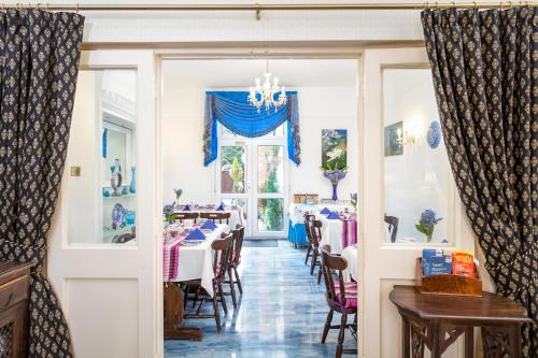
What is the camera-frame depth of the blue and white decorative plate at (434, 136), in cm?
218.4
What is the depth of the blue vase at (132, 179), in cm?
216.5
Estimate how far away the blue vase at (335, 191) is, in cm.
750.4
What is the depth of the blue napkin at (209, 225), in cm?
407.8
